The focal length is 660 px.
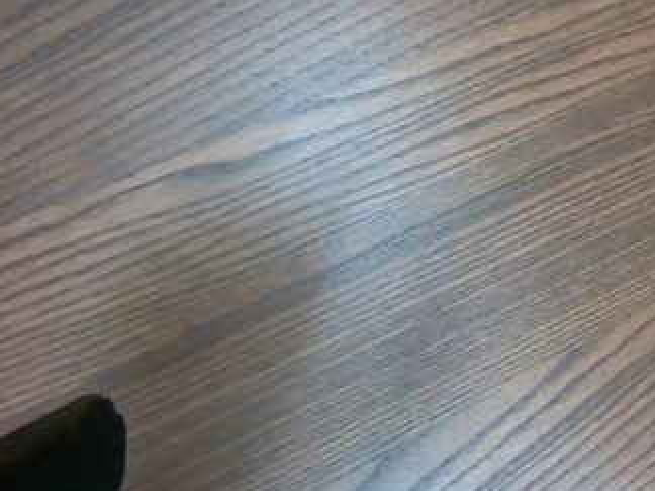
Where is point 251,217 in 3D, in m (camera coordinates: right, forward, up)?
(-0.033, 0.306, 0.013)

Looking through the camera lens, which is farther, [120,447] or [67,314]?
[67,314]

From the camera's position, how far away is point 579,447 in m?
0.317

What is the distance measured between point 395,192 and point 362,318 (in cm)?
6.0

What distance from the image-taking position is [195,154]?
0.304 m

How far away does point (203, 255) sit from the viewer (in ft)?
0.999

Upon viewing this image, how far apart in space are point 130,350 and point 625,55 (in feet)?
0.909

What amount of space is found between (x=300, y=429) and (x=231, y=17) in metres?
0.190

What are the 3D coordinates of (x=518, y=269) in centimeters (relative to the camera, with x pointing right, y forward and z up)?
(9.4, 31.4, -1.2)

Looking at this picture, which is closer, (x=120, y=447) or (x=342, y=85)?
(x=120, y=447)

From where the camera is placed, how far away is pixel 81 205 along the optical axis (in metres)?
0.301

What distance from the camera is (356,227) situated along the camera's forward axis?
309 mm

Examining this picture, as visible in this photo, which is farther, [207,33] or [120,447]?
[207,33]

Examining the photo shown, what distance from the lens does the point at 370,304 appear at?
31.0 cm

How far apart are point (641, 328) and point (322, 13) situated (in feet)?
0.731

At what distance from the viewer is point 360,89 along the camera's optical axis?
308mm

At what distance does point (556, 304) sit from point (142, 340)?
0.192 m

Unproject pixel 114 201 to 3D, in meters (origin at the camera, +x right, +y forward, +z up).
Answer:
(-0.090, 0.302, 0.020)

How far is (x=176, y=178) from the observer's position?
0.303 m

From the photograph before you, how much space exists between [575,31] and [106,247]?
0.245 metres

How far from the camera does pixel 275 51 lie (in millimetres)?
305
